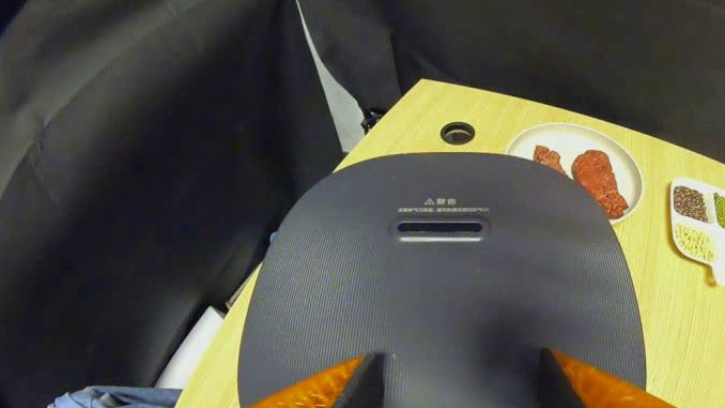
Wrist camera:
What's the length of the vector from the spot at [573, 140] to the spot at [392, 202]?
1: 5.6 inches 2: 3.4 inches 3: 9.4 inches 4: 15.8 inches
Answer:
4
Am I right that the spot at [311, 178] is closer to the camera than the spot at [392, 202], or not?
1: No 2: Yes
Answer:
1
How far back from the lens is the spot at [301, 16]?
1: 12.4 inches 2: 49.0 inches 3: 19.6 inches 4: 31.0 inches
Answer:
4
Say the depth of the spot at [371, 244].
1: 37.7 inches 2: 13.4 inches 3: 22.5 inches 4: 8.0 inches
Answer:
4
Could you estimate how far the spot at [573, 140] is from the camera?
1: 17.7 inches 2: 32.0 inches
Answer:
1
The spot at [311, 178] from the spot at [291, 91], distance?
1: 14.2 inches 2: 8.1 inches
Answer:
1
